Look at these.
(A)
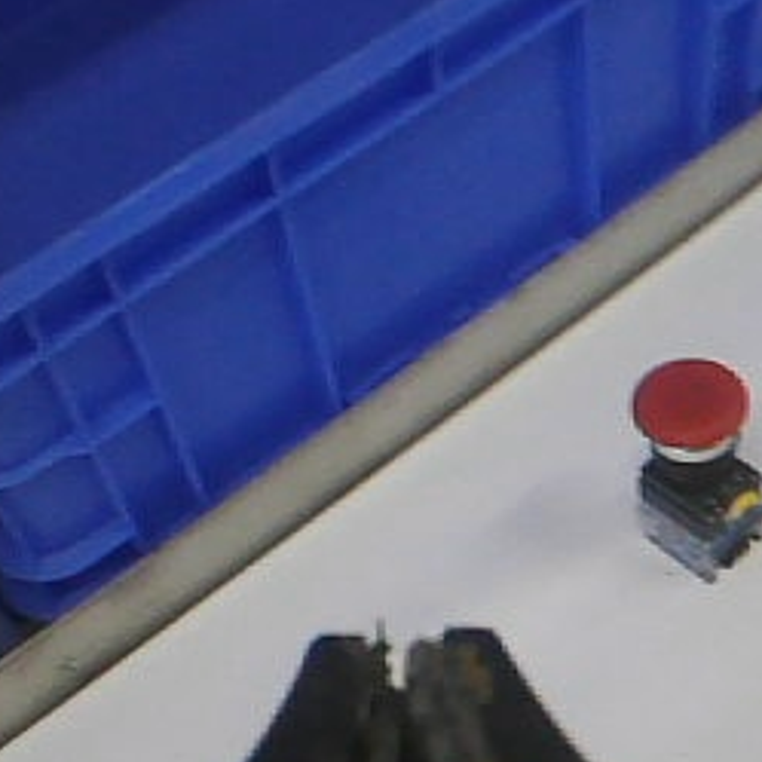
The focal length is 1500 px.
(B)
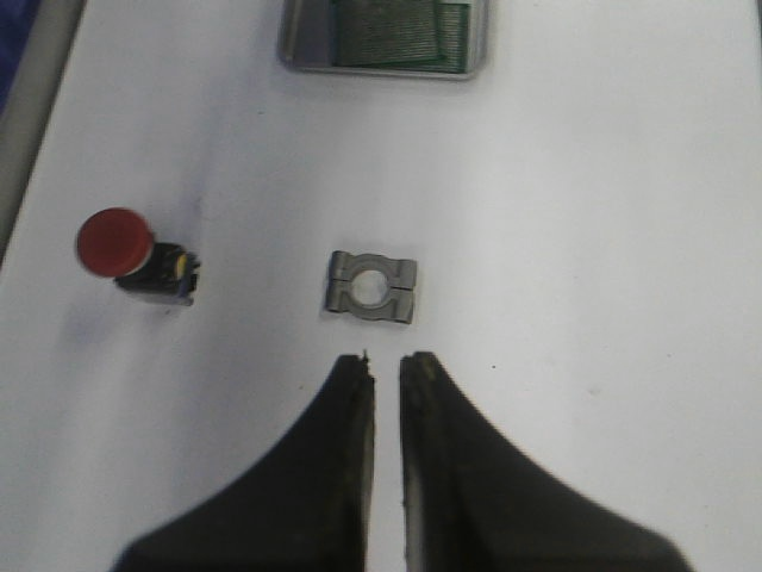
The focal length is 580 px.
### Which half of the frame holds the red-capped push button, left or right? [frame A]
Right.

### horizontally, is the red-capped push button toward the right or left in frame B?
Left.

